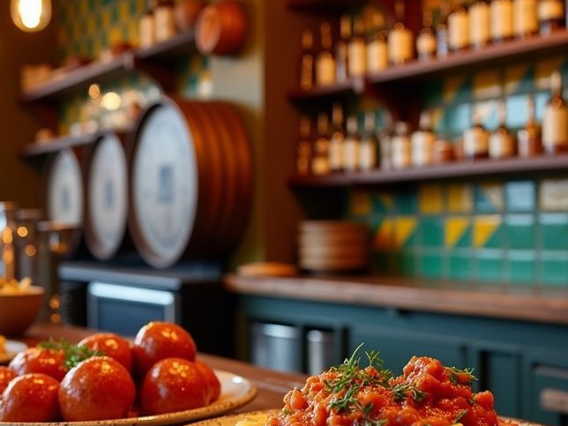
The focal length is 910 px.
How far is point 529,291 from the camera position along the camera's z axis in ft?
8.71

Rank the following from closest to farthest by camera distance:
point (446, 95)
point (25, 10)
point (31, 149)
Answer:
point (25, 10) < point (446, 95) < point (31, 149)

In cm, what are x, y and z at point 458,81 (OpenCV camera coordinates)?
(64, -49, 338)

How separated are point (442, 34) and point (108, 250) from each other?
2.05m

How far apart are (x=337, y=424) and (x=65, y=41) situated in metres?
5.71

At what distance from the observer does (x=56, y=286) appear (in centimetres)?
220

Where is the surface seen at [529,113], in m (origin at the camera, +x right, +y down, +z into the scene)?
(0.84, -0.34, 3.12)

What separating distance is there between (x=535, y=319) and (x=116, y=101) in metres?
3.56

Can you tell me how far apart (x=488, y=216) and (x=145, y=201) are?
1.57 metres

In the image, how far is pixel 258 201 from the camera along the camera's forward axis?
3.82 metres

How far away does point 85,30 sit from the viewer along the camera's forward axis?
5.79m

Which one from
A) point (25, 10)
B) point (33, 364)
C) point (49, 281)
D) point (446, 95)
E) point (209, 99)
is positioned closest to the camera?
point (33, 364)

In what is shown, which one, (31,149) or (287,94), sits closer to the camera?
(287,94)

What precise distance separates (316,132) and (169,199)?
70 centimetres

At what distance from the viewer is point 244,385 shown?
1.13 m

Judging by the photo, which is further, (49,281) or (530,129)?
(530,129)

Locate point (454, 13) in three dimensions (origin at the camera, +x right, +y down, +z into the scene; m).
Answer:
(0.59, -0.69, 3.15)

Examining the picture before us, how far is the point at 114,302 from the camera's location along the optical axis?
392 centimetres

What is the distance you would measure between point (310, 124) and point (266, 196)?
1.31ft

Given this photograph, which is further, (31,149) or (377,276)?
(31,149)

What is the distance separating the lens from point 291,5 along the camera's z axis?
12.7ft

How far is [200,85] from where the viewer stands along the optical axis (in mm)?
4574

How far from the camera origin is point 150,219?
13.3 feet
